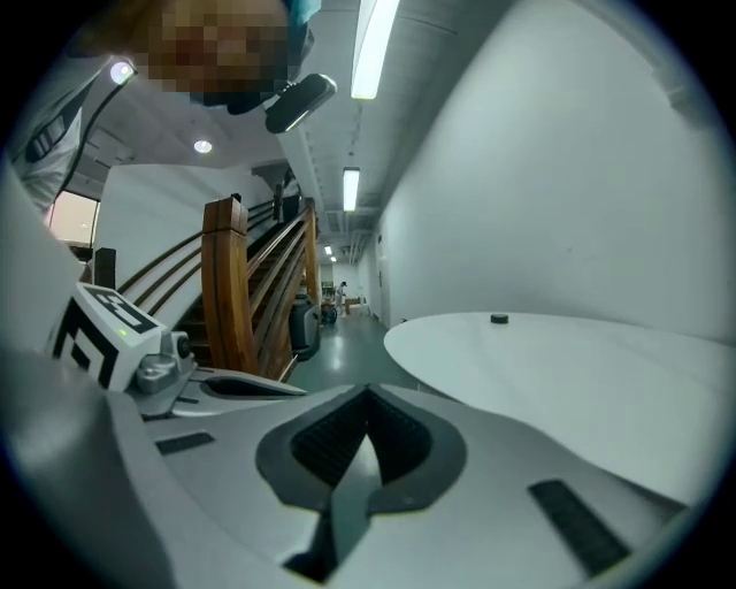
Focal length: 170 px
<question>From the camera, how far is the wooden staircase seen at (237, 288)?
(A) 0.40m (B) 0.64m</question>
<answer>B</answer>
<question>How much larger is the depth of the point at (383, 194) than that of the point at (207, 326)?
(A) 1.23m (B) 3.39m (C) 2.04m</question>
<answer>C</answer>
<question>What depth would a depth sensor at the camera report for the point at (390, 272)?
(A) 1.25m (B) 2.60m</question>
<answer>B</answer>
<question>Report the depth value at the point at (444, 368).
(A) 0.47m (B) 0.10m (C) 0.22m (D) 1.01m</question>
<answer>C</answer>
